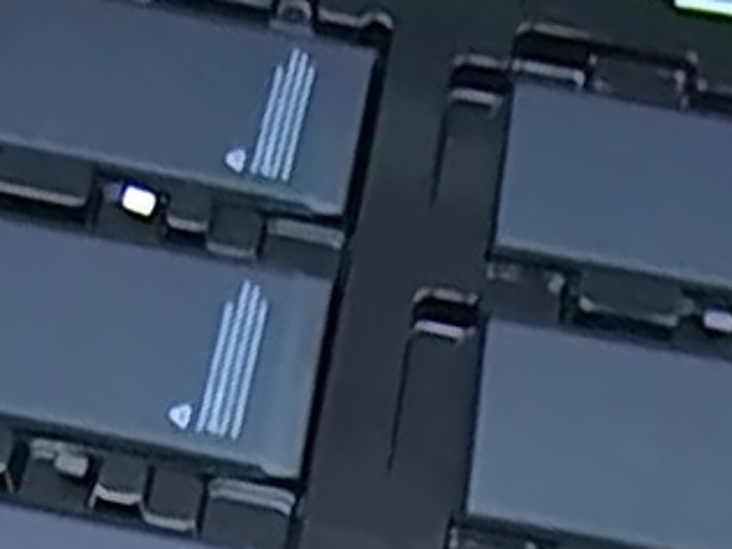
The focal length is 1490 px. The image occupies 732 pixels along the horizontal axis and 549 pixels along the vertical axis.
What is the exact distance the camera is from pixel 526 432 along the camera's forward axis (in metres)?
0.293

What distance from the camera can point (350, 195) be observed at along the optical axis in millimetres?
310

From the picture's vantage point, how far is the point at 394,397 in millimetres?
290

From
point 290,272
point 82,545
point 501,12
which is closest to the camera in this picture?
point 82,545

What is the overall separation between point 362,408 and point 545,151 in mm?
74

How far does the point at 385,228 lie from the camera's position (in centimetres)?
30.5

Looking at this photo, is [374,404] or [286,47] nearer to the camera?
[374,404]

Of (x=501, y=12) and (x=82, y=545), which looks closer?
(x=82, y=545)

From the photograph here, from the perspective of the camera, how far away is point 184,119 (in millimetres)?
316

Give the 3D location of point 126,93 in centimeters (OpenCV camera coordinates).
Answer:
(-5.1, -3.9, 31.6)

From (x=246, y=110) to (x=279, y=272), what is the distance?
0.039 metres

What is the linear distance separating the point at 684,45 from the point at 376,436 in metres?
0.120

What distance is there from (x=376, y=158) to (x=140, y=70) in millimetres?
56

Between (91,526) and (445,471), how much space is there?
0.222 feet

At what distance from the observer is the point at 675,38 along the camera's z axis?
339 millimetres

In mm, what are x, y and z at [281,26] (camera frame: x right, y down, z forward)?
(-19, -55, 330)

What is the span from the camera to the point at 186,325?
0.962 ft

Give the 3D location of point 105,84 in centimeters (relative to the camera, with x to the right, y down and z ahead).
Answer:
(-5.6, -4.1, 31.6)

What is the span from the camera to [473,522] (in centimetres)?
28.2

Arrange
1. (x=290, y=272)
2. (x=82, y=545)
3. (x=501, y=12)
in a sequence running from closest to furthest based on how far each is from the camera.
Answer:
1. (x=82, y=545)
2. (x=290, y=272)
3. (x=501, y=12)

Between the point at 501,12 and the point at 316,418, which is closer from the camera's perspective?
the point at 316,418

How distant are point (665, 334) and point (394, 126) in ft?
0.230

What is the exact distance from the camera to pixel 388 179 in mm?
310
